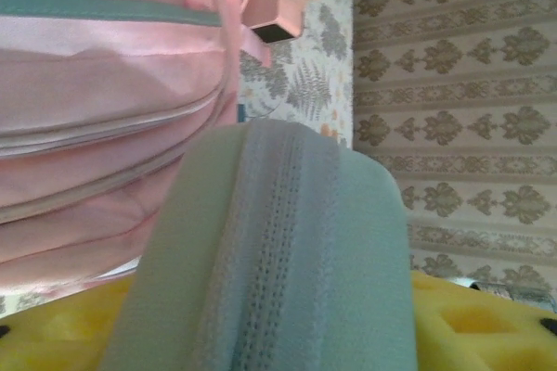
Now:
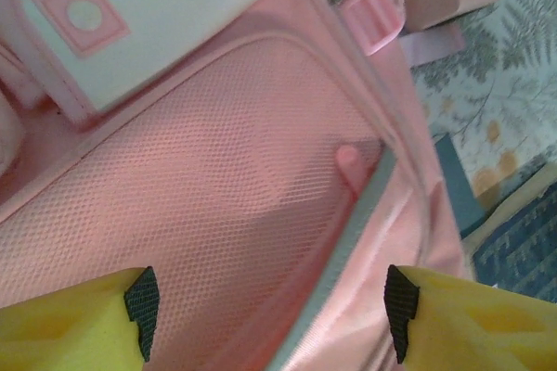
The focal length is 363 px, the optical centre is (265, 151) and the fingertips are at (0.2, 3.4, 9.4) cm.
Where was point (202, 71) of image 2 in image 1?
out of view
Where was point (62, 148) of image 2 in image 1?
out of view
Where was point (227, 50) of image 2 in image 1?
out of view
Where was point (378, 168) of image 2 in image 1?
[206, 14]
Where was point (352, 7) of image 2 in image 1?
out of view
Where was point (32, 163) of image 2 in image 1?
out of view
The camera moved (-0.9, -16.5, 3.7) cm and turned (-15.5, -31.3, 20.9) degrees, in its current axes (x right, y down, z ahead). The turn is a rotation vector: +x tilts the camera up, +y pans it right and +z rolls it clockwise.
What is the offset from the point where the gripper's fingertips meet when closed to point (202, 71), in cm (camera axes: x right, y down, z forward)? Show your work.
Match in image 1: out of view, so can't triangulate
Depth ≈ 16.0 cm
Right of the camera = (x - centre x) · depth / focal length = (202 - 265) · 16.0 / 363 = -2.8 cm
Down from the camera = (y - centre y) · depth / focal length = (71 - 151) · 16.0 / 363 = -3.5 cm
Offset = (right, down, depth) - fingertips = (-2.8, -3.5, 16.0) - (0.2, 3.4, 9.4) = (-3.0, -6.9, 6.6) cm
If I closed now, would that point be between the fingertips? no
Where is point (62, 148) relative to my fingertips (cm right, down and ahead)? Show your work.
Match in image 1: out of view, so can't triangulate
Depth ≈ 14.4 cm
Right of the camera = (x - centre x) · depth / focal length = (62 - 265) · 14.4 / 363 = -8.1 cm
Down from the camera = (y - centre y) · depth / focal length = (148 - 151) · 14.4 / 363 = -0.1 cm
Offset = (right, down, depth) - fingertips = (-8.1, -0.1, 14.4) - (0.2, 3.4, 9.4) = (-8.3, -3.5, 5.0) cm
If I closed now, would that point be between the fingertips? no
